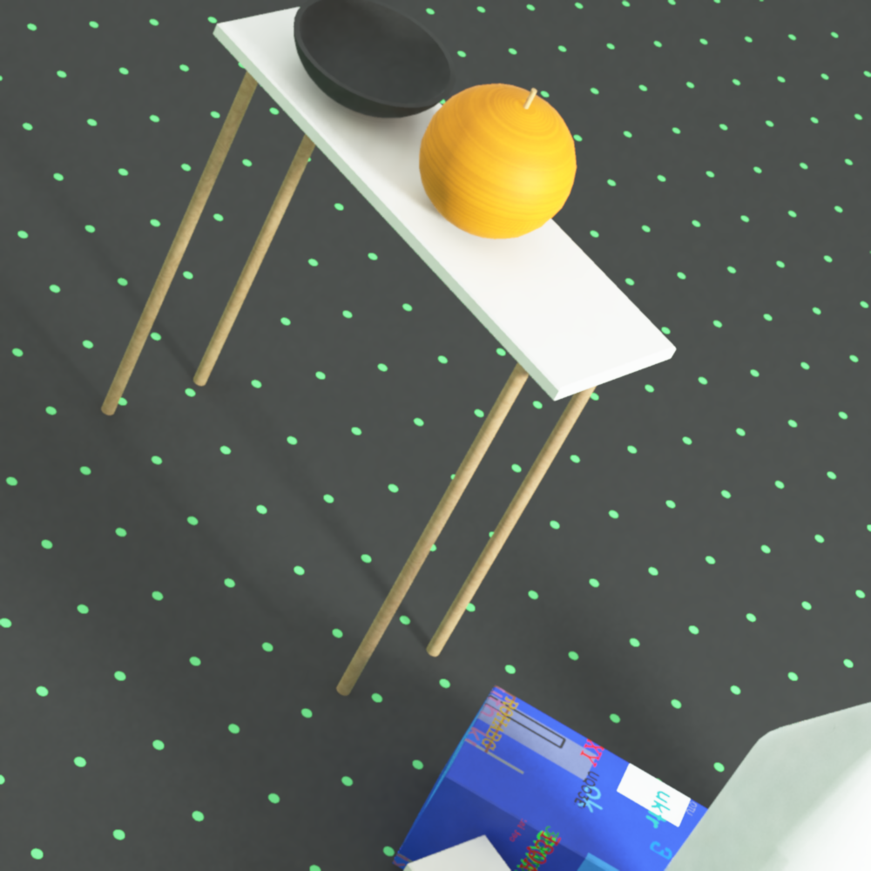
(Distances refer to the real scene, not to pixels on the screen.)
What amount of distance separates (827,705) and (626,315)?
1.132ft

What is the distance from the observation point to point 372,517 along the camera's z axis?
1.547m

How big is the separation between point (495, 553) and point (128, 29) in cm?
50.8

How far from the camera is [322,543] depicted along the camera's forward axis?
151.8cm

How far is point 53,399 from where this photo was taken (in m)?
1.517

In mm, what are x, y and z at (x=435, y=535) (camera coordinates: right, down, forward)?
(0, 48, 1369)

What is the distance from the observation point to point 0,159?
5.378ft

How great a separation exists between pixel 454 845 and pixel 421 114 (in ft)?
1.152

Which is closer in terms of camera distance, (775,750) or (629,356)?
(775,750)

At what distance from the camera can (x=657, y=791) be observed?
4.532 ft

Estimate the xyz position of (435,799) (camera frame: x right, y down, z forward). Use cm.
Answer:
(0.0, 17.1, 134.6)

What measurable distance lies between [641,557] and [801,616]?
0.100m

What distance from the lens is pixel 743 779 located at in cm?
117.1

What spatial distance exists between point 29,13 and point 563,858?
685mm

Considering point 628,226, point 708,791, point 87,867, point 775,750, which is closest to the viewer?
point 775,750

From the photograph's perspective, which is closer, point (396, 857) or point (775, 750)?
point (775, 750)

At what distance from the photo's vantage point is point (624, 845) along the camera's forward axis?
134.8 centimetres

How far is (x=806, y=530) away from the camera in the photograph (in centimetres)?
168.3

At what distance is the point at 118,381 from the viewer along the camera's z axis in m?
1.509

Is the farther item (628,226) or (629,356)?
(628,226)

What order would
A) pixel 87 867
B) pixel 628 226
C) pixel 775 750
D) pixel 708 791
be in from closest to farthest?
pixel 775 750 < pixel 87 867 < pixel 708 791 < pixel 628 226

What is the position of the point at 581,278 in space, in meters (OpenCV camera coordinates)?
(0.068, -0.074, 1.342)

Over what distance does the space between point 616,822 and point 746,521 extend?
35.1 cm
